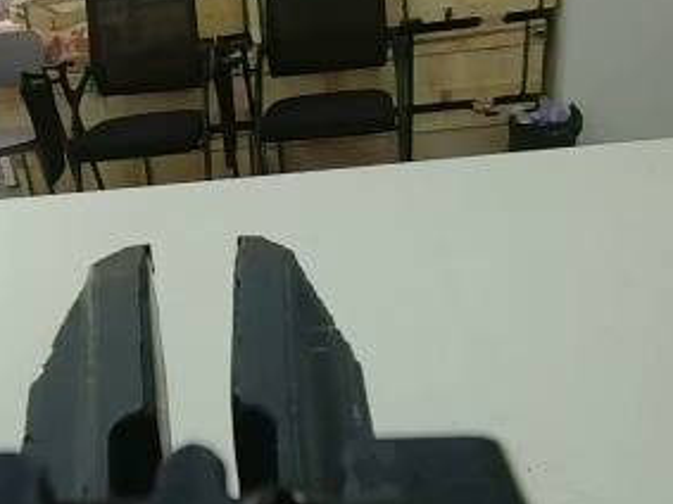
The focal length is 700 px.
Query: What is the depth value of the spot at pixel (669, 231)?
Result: 49.2cm
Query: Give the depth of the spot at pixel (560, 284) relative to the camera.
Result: 43.2cm
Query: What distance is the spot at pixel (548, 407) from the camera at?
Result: 32.0cm
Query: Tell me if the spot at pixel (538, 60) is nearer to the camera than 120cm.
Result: no
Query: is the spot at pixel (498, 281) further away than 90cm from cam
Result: no
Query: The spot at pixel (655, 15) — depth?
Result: 273.1cm
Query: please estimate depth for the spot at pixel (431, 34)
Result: 285.6cm
